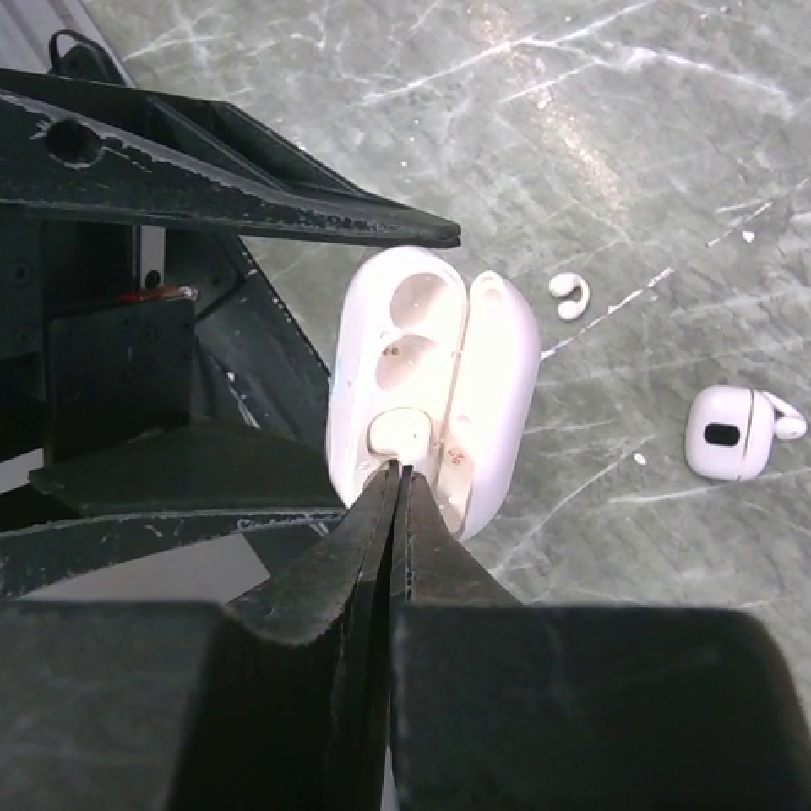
<question>What's the approach-axis offset to the white charging case at (435,347) from the fingertips?</question>
<answer>25 mm</answer>
<question>300 mm forward along the gripper axis — would that still leave it short of the tiny white plastic earbud at (791,426)? True or false?</question>
<answer>false</answer>
<question>Need the left-right offset of the tiny white plastic earbud at (791,426) wrt the fingertips.</question>
<answer>213 mm to the right</answer>
